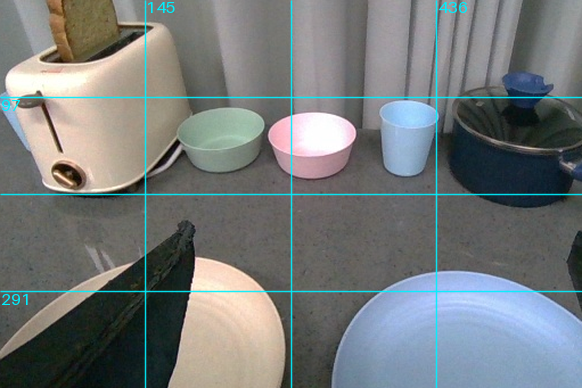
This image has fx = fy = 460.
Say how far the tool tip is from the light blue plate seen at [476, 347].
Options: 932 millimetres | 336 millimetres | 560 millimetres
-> 336 millimetres
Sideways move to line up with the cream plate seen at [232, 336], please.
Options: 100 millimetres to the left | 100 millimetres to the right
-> 100 millimetres to the left
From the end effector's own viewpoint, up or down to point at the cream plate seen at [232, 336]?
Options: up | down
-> down
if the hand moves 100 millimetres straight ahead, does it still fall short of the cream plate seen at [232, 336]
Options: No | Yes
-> Yes
